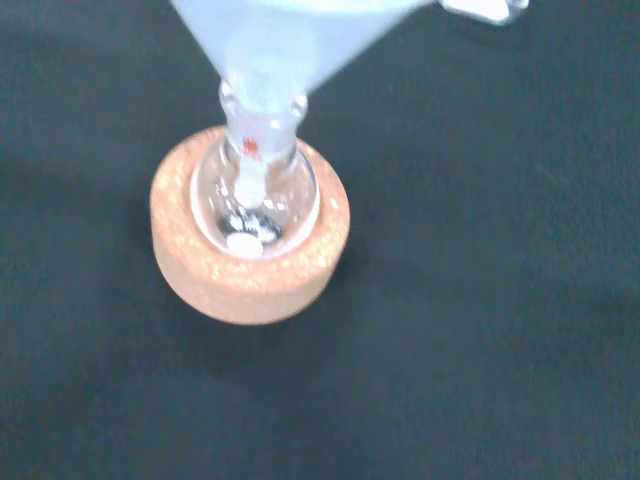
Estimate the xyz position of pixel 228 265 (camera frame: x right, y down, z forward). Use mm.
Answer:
(-34, 9, 223)

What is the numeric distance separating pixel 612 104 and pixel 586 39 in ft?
0.18

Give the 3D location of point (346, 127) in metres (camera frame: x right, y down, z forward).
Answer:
(0.012, -0.058, 0.309)

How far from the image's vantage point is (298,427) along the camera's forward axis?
0.23 metres

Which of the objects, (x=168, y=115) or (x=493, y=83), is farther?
(x=493, y=83)

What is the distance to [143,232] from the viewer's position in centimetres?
25.7

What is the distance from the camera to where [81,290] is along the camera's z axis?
0.24m

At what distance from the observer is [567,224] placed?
0.31 metres

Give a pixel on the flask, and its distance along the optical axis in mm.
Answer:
(256, 195), 222 mm

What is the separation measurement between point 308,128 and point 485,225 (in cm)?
9.9

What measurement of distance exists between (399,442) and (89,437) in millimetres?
112

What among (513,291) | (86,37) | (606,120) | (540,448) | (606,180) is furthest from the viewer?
(606,120)

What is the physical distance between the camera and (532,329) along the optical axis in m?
0.27

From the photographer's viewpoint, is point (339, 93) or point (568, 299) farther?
point (339, 93)

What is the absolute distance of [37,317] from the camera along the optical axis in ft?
0.76

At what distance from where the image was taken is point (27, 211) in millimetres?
251

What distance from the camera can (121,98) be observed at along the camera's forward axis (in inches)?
11.39
